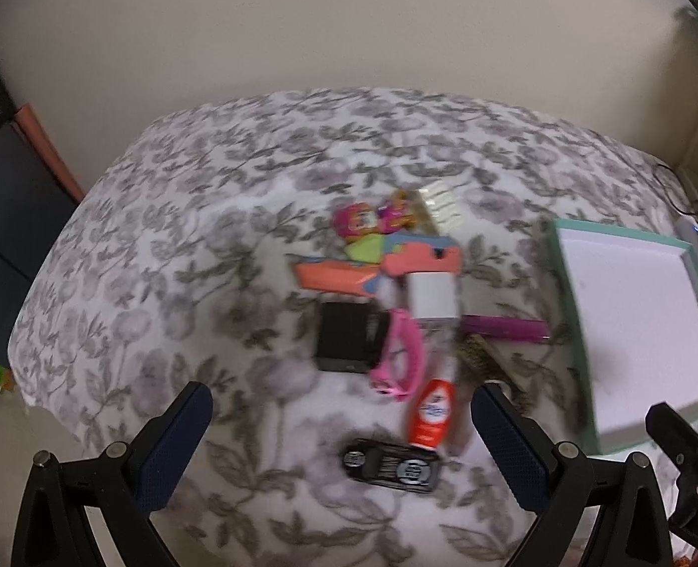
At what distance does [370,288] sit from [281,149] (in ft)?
0.996

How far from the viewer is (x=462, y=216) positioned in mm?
324

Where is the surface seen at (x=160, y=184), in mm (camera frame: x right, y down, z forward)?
(-344, -187, 466)

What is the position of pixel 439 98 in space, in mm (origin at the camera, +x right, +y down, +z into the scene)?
(167, -341, 474)

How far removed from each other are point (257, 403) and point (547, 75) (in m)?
0.686

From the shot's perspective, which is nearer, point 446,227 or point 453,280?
point 453,280

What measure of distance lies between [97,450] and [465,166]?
58.6cm

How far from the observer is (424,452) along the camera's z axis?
0.634ft

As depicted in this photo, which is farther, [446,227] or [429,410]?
[446,227]

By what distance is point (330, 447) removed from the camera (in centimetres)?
22.2

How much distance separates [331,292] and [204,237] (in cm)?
19.6

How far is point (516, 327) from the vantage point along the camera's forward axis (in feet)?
0.796

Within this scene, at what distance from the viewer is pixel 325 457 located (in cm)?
21.8

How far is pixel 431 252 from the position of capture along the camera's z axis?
0.280 meters

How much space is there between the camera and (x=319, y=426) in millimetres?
232

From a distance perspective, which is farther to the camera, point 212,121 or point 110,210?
point 212,121

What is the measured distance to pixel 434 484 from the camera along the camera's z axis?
187 millimetres

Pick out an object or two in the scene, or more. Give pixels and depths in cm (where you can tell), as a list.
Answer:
- white charger block (433, 297): 25.3 cm
- purple pen (506, 329): 24.4 cm
- floral bed cover (191, 235): 37.2 cm
- black toy car (390, 466): 19.0 cm
- pink band (399, 359)
- orange toy gun (341, 273): 27.4 cm
